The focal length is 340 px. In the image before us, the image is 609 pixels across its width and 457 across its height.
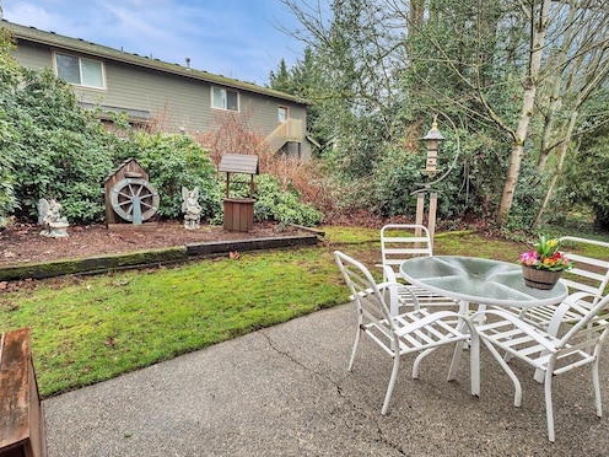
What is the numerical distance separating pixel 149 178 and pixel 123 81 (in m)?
8.33

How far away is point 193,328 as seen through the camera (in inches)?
114

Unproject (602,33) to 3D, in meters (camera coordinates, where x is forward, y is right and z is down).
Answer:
(6.50, 5.75, -3.74)

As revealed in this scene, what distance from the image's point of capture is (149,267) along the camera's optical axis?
448 centimetres

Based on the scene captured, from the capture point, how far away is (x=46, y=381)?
2176mm

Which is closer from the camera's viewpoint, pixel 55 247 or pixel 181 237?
pixel 55 247

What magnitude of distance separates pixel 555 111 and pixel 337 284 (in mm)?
6756

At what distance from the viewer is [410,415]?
1.88m

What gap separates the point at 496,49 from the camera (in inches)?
284

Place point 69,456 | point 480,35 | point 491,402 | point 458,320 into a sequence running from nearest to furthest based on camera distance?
point 69,456
point 491,402
point 458,320
point 480,35

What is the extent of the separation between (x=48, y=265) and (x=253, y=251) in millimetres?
2539

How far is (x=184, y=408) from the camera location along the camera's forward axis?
198 centimetres

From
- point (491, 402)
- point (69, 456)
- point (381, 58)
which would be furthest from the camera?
point (381, 58)

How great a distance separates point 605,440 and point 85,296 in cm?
420

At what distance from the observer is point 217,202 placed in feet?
22.7

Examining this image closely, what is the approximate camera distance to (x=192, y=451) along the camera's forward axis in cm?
167

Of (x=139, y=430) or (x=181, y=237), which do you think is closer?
(x=139, y=430)

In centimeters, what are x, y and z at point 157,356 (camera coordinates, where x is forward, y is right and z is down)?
(248, -105, 93)

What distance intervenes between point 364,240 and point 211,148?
505 centimetres

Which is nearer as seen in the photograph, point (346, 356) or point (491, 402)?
point (491, 402)

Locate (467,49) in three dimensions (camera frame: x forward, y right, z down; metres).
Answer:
(7.19, 3.42, -3.72)

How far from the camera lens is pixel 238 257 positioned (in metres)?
5.09

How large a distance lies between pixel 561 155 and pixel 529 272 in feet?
27.8
